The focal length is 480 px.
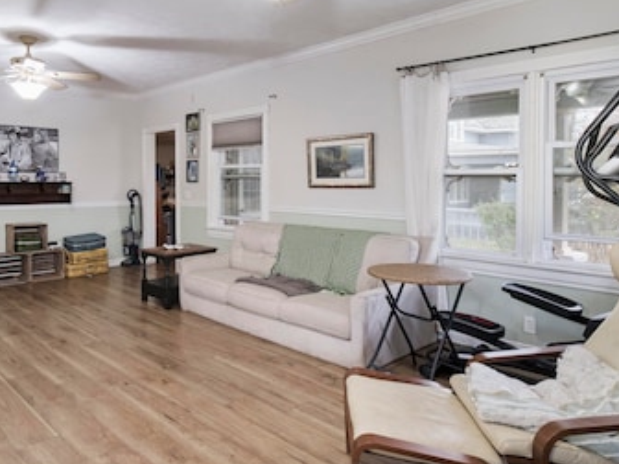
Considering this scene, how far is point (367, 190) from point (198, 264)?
1.80 meters

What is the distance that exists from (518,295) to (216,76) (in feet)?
13.4

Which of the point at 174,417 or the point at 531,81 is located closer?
the point at 174,417

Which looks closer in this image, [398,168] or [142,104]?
[398,168]

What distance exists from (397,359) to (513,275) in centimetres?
104

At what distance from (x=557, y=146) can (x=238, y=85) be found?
132 inches

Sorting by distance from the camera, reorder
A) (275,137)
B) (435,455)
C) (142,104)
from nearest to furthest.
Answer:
1. (435,455)
2. (275,137)
3. (142,104)

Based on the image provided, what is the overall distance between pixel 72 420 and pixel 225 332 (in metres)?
1.72

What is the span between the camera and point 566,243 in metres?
3.69

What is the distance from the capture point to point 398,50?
419cm

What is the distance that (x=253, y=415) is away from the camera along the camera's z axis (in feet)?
9.06

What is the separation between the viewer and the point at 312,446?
250 centimetres

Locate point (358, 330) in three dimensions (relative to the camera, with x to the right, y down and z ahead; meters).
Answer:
(0.30, 0.66, 3.42)

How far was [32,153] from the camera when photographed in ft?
19.4

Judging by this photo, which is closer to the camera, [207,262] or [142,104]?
[207,262]

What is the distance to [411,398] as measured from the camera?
7.32 ft

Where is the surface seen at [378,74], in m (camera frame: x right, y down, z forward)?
(0.58, -1.41, 4.35)

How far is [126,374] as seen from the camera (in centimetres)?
316

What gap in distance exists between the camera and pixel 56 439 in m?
2.35

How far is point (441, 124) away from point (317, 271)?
61.7 inches

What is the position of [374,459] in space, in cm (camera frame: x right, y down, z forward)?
(28, 108, 248)

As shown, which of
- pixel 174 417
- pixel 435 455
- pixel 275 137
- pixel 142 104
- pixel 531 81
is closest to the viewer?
pixel 435 455

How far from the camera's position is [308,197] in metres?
4.99
